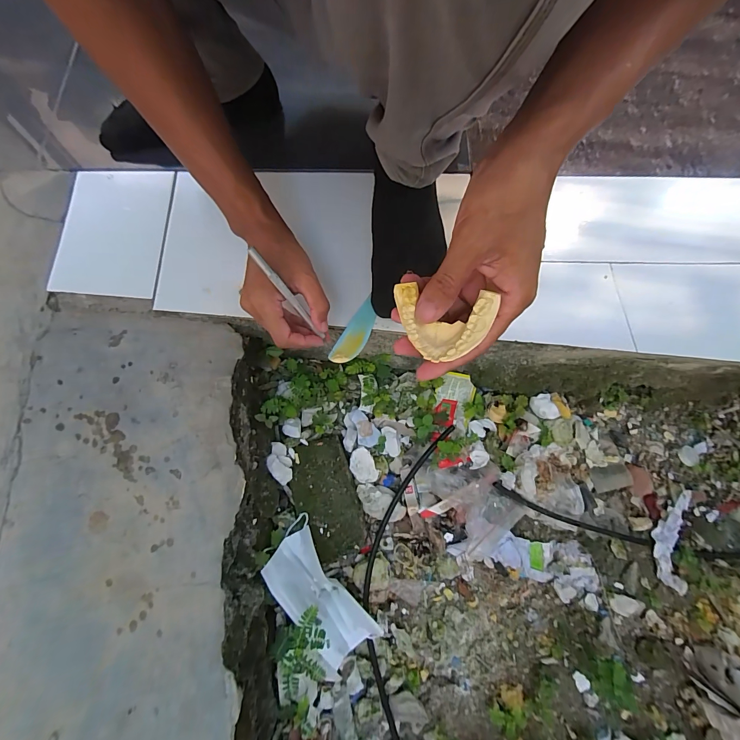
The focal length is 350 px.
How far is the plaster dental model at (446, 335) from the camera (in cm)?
23.5
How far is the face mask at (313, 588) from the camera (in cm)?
45.2
